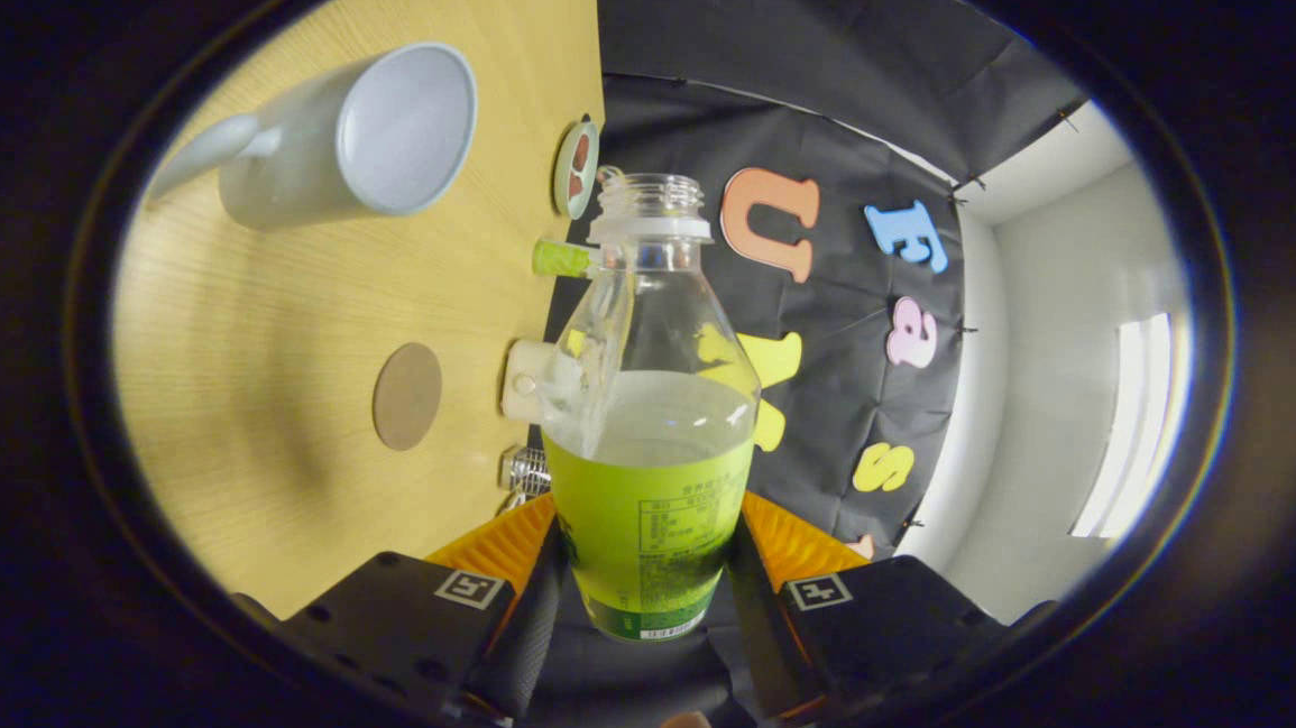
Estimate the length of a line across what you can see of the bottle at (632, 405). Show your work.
Actual span ~ 6.0 cm
Opposite edges: (540, 393), (754, 421)
Span in pixels = sqrt((754 - 540)**2 + (421 - 393)**2) = 216 px
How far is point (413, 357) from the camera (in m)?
0.31
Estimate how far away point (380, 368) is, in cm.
25.5
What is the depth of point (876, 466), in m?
0.92
